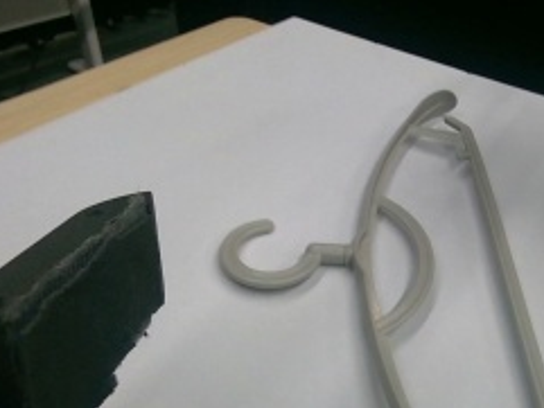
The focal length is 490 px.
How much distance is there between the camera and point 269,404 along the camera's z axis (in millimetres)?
255

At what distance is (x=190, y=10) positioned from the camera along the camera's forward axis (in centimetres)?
163.2

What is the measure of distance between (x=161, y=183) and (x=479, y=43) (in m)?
0.675

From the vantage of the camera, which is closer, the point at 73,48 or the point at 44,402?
the point at 44,402

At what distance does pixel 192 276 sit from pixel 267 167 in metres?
0.120

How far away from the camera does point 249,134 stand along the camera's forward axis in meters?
0.438

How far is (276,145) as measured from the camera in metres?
0.427

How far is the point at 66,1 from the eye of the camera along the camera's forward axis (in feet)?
5.841

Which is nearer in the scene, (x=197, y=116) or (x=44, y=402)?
(x=44, y=402)

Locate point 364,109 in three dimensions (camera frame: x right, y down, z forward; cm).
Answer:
(9.1, -9.3, 47.2)

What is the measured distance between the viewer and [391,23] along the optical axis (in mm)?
991

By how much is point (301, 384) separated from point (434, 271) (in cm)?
11.7

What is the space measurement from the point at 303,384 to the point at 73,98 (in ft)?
1.278

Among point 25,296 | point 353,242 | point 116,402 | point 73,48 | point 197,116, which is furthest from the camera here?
point 73,48

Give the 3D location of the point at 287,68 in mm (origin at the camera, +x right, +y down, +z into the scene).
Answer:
(18, -148, 533)

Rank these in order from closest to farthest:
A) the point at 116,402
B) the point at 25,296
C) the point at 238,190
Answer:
the point at 25,296, the point at 116,402, the point at 238,190

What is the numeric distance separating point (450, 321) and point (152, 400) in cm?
16.9

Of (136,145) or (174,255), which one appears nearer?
(174,255)

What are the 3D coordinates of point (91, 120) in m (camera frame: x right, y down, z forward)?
(-0.153, -0.073, 0.452)

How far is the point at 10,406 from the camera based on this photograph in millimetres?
61

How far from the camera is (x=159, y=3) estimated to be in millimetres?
2498

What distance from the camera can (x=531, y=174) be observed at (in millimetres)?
390

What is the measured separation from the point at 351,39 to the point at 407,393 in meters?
0.461
